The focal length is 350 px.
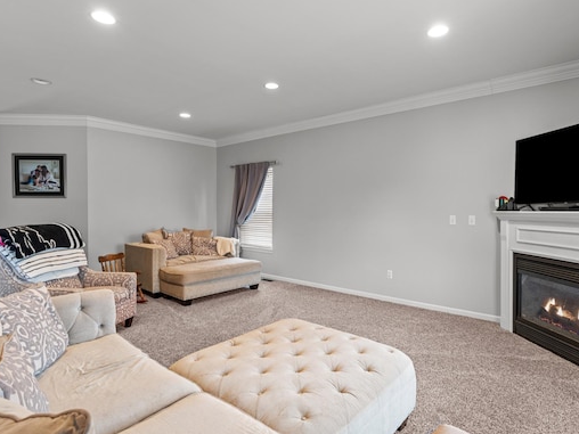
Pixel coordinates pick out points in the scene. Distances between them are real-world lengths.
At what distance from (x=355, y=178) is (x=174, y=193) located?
3.21 meters

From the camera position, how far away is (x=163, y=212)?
5974 millimetres

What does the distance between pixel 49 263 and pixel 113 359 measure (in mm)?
2199

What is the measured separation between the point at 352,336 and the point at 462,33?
2360 millimetres

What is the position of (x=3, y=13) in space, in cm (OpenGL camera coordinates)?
(-194, 139, -239)

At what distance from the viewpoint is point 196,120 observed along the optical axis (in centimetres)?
524

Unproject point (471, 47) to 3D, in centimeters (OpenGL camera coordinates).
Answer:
(149, 139, -282)

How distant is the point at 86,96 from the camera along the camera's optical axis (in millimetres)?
4135

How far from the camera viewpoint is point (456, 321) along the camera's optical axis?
3.64 m

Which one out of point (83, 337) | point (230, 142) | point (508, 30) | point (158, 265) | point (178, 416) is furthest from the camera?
point (230, 142)

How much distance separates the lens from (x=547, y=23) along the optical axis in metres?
2.46

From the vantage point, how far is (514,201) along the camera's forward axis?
3.36 metres

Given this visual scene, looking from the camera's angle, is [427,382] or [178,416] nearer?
[178,416]

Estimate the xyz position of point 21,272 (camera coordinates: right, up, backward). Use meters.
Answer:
(-2.46, -0.51, -3.25)

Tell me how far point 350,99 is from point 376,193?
4.01 feet

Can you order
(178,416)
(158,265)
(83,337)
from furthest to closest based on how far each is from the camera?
(158,265) → (83,337) → (178,416)

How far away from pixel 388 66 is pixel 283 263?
345cm

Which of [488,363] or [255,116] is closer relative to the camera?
[488,363]

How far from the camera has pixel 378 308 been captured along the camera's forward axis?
4.17 m

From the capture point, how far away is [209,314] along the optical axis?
13.1ft

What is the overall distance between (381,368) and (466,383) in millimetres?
1066

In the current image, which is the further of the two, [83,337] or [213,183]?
[213,183]

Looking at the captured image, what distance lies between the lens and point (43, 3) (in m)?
2.27
